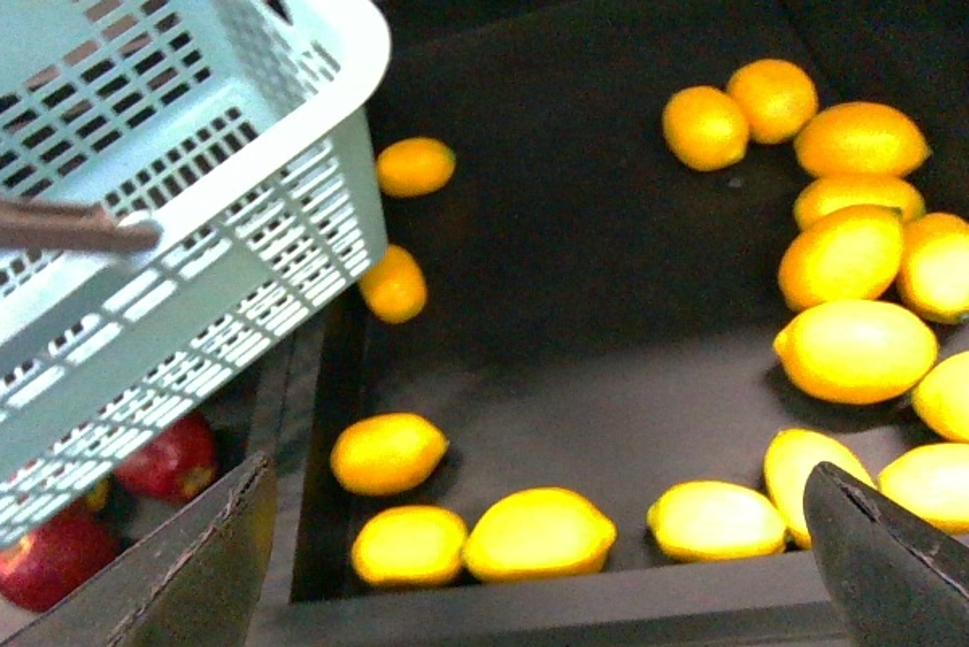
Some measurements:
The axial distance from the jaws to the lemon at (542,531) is 8.0 in.
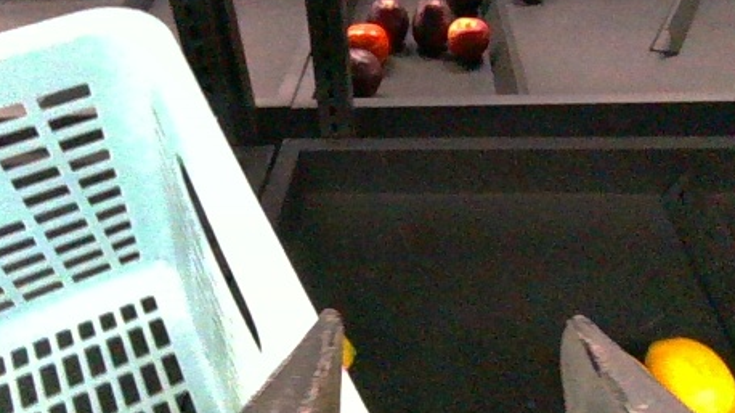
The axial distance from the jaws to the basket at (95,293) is 9.6 in.
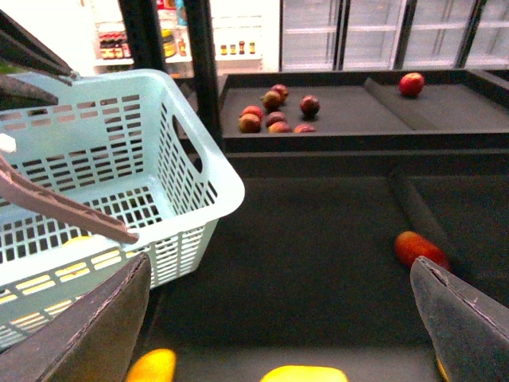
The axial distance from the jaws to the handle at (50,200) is 4.4 in.
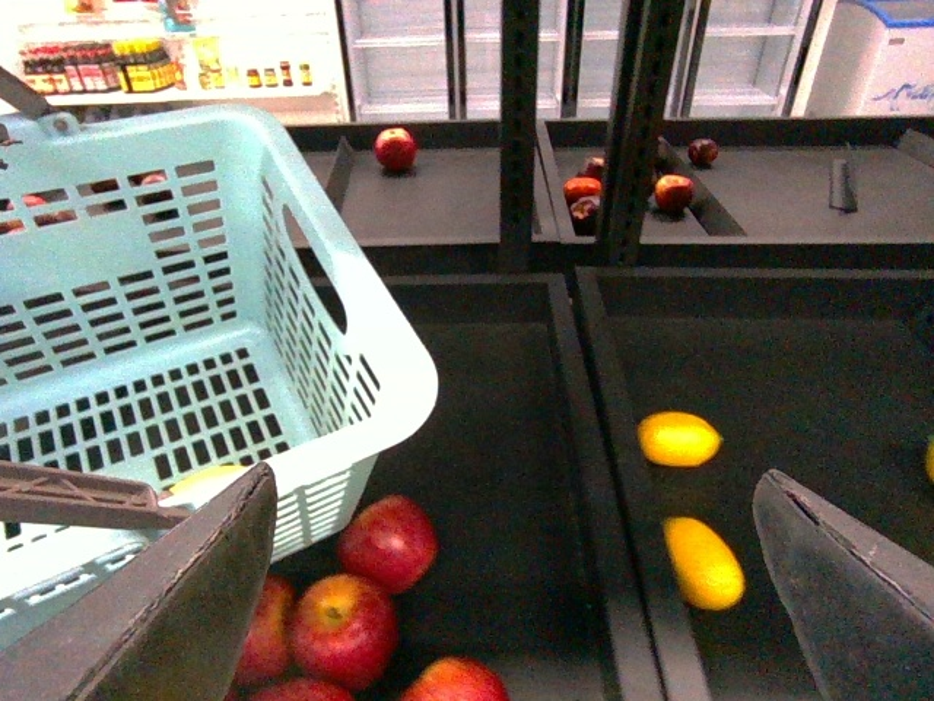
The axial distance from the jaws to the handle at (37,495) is 2.1 in.
